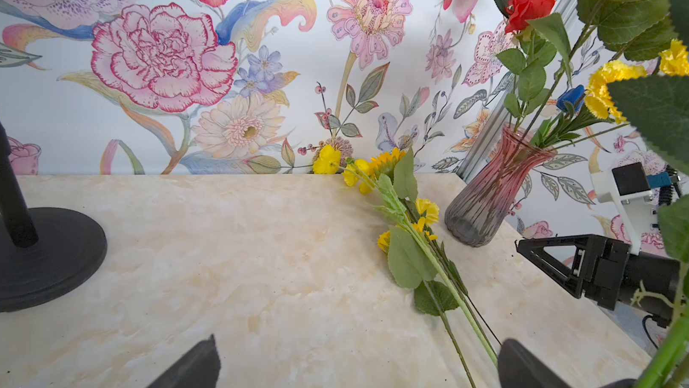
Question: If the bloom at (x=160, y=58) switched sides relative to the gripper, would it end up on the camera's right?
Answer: yes

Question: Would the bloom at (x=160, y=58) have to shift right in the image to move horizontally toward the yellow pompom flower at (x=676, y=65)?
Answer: yes

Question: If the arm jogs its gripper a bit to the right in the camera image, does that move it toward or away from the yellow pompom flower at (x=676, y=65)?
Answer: toward

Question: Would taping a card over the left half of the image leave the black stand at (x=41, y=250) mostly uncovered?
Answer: no

